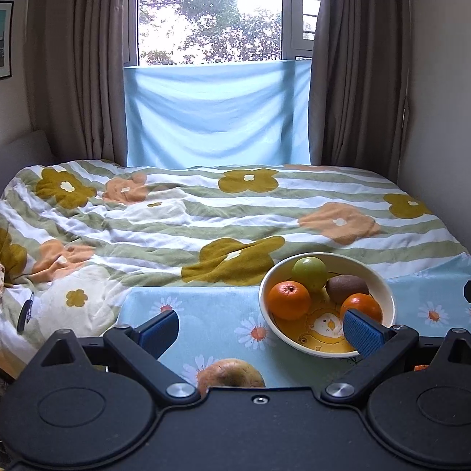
(1) From the middle of the image, which direction, right or left, should a sideways sweep go so that it meets the green apple on its way to the border?
Solution: right
(2) If the hand sits mid-frame, which side of it, left or right, has less room to spare because of the green apple?
Solution: right
